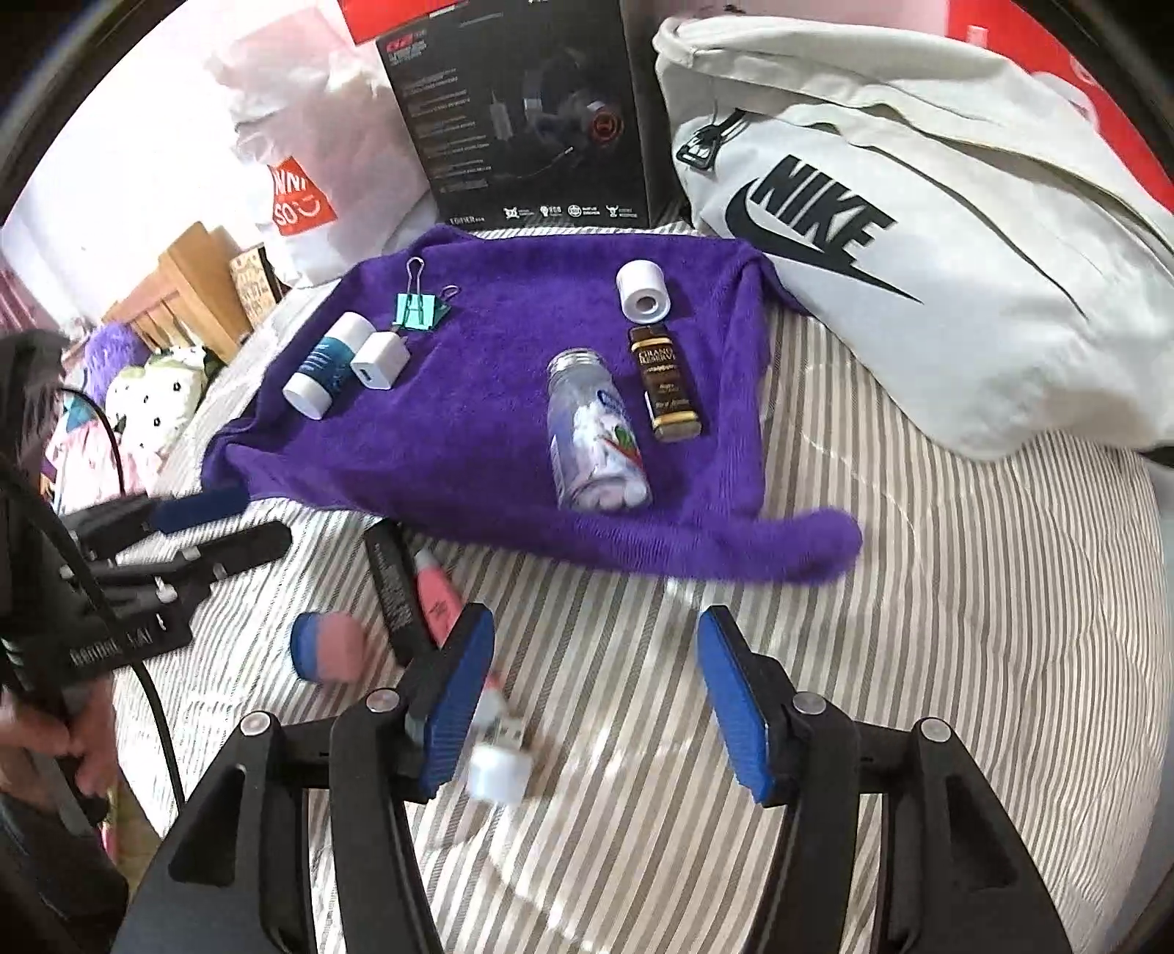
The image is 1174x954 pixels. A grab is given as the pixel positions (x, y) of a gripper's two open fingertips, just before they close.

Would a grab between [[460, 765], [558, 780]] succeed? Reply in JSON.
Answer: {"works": true}

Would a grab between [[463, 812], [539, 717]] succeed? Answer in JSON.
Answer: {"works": true}

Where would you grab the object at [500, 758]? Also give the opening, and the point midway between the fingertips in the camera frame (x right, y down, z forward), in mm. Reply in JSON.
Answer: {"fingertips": [[458, 760], [561, 782]], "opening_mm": 44, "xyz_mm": [-35, 107, 152]}

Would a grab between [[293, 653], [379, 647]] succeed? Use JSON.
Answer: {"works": true}

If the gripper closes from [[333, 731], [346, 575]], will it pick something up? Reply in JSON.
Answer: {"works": true}

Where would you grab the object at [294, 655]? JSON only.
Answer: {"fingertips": [[326, 700], [332, 603]]}

